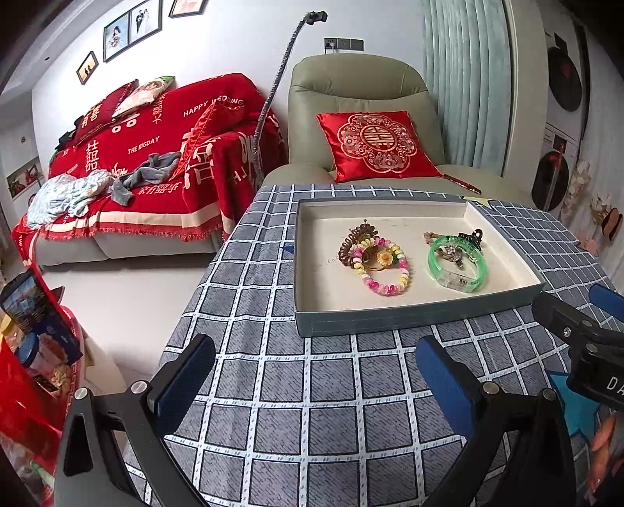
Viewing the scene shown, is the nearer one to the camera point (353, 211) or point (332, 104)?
point (353, 211)

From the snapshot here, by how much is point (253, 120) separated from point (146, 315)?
3.811ft

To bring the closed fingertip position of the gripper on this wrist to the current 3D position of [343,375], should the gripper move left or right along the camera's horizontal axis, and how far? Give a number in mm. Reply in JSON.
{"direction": "right", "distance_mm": 23}

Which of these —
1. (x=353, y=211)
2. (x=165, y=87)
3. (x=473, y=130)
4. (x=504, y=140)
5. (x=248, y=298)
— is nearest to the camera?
(x=248, y=298)

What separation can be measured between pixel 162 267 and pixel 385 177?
1224mm

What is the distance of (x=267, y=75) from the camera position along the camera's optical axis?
1.186m

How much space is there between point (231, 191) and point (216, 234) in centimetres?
23.0

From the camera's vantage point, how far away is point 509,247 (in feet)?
0.829

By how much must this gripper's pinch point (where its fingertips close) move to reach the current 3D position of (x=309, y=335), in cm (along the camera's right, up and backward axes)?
(-0.4, -2.5, -7.2)

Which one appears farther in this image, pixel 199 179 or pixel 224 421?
pixel 199 179

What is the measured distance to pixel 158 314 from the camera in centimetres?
92.6

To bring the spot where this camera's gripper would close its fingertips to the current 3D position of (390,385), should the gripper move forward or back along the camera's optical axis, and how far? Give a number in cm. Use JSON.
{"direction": "forward", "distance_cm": 3.4}

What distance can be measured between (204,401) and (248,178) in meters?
0.772

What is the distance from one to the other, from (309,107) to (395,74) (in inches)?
19.47

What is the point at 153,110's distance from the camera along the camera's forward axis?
3.479 ft

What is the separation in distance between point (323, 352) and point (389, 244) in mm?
143

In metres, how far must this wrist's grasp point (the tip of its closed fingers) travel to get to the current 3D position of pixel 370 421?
0.086

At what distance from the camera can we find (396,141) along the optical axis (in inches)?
31.42

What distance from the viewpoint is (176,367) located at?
75mm

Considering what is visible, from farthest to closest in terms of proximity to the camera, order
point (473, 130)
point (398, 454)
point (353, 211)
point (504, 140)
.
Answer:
point (473, 130) > point (504, 140) > point (353, 211) > point (398, 454)

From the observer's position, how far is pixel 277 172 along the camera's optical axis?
71.4 centimetres

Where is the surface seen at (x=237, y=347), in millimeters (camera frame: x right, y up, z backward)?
(-69, -72, -199)

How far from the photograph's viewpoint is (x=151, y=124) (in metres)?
1.102

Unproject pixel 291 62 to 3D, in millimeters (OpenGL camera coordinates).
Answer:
(-146, 1271, -1097)

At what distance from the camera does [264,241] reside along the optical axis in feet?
1.062

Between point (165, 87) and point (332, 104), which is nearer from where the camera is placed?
point (332, 104)

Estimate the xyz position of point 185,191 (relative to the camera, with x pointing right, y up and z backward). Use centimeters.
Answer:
(-46.2, 27.0, -74.3)
